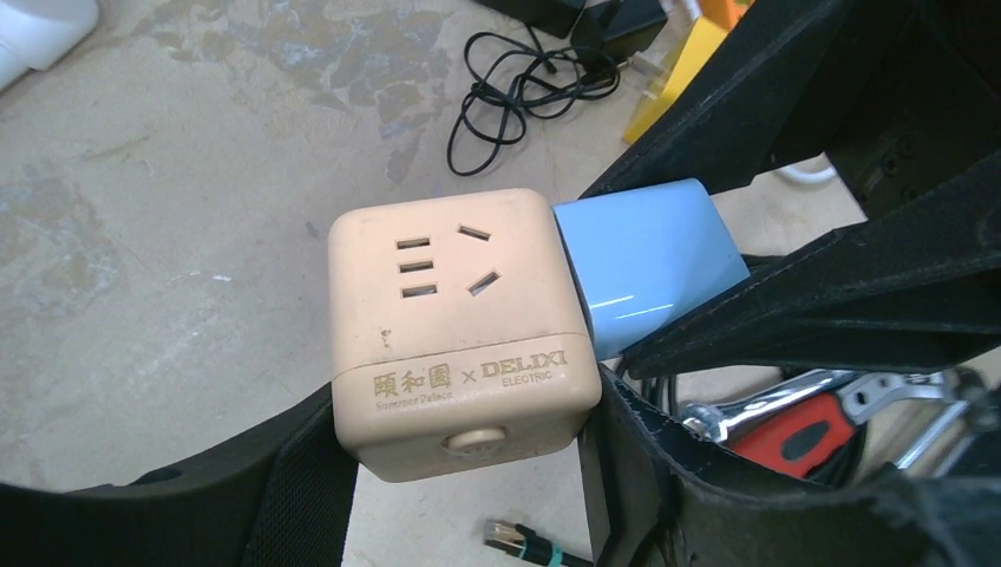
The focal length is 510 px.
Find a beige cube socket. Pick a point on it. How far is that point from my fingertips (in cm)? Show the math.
Where the fingertips would meet: pixel (480, 371), depth ≈ 14.8 cm
Beige cube socket: pixel (453, 319), depth ≈ 10.7 cm
Forward = object depth - fingertip depth = 10.7 - 14.8 = -4.1 cm
Right of the fingertips ≈ -0.4 cm
Down from the fingertips ≈ -1.8 cm
Straight-line distance = √(forward² + right² + down²) = √((-4.1)² + (-0.4)² + (-1.8)²) = 4.5 cm
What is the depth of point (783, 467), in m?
0.286
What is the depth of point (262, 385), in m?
0.267
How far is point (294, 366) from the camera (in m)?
0.271
